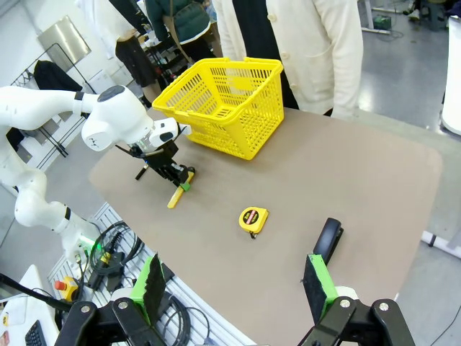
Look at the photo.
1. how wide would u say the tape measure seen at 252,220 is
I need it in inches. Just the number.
2.4
